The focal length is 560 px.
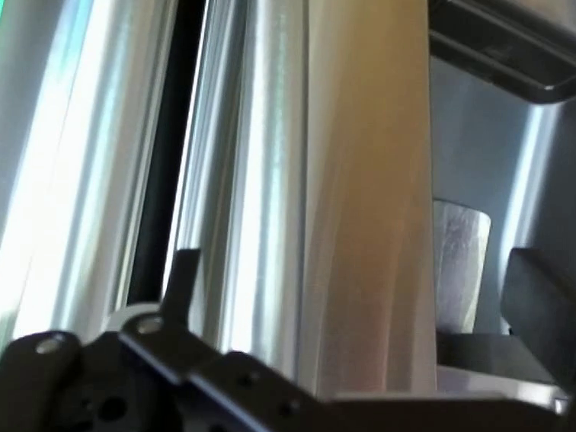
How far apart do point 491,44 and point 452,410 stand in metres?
0.441

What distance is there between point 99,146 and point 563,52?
0.440m

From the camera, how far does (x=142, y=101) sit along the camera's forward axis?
0.643 feet

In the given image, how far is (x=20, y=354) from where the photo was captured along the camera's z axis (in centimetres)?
10.1

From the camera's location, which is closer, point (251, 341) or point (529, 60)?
point (251, 341)

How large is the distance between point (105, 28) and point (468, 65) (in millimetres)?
383

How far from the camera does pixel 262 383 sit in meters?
0.090

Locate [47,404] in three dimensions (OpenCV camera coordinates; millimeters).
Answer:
(-40, 31, 90)

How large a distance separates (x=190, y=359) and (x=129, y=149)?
10.8 centimetres

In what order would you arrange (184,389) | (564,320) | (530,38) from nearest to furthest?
1. (184,389)
2. (564,320)
3. (530,38)

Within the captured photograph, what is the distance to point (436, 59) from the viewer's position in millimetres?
494

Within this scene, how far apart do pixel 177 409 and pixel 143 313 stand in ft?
0.079

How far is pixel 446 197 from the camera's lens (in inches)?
19.90

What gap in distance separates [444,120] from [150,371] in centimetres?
45.2

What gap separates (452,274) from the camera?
0.498 metres

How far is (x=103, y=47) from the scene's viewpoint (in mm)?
195

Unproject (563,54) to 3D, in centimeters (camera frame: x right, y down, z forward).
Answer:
(23.2, -13.7, 49.1)

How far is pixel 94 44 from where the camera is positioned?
0.196 m

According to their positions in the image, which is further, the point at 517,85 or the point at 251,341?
the point at 517,85

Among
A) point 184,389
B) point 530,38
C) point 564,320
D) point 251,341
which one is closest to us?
point 184,389

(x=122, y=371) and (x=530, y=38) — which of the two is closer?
(x=122, y=371)

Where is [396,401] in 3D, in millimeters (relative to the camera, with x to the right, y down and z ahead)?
(18, 31, 97)

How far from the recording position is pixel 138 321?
113 millimetres
